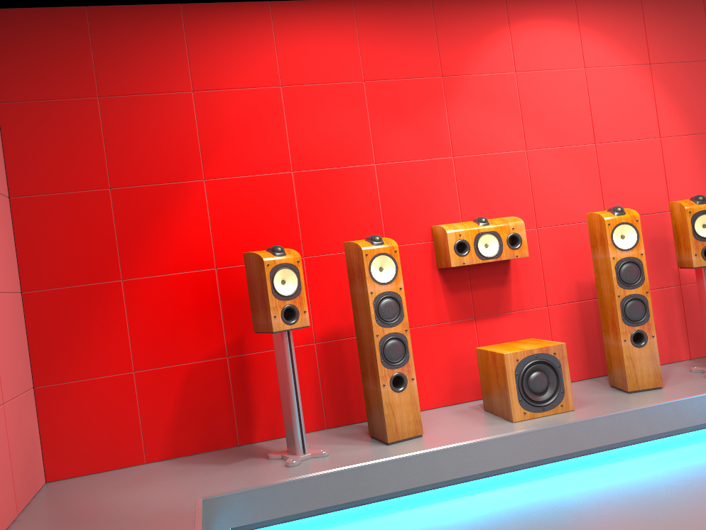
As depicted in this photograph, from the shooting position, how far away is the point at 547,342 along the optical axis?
340cm

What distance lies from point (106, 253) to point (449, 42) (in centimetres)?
239

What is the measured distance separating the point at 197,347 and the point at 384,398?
1.09 metres

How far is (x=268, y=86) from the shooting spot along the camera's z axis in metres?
3.64

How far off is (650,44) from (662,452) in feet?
8.79

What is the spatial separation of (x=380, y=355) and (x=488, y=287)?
3.53 feet

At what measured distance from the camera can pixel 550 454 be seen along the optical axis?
3.08m

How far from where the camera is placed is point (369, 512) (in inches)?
116

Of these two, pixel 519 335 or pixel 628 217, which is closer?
pixel 628 217

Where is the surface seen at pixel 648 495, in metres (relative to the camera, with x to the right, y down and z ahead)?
(1.28, 1.00, 2.71)

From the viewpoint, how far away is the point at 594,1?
4151 millimetres

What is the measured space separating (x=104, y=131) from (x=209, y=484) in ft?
6.35

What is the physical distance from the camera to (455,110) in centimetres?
389

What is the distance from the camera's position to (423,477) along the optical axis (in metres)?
2.92

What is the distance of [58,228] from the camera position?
335 centimetres

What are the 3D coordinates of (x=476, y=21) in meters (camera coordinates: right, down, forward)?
(0.77, -1.52, 3.95)

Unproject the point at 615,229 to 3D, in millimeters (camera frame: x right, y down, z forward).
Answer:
(1471, -201, 3524)

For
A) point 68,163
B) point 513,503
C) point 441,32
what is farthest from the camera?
point 441,32

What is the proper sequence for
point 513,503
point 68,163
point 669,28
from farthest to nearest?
1. point 669,28
2. point 68,163
3. point 513,503

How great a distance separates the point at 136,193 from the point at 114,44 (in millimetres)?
824

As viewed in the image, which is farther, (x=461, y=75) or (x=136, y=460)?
(x=461, y=75)

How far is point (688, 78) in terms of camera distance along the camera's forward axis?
169 inches

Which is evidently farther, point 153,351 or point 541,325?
point 541,325
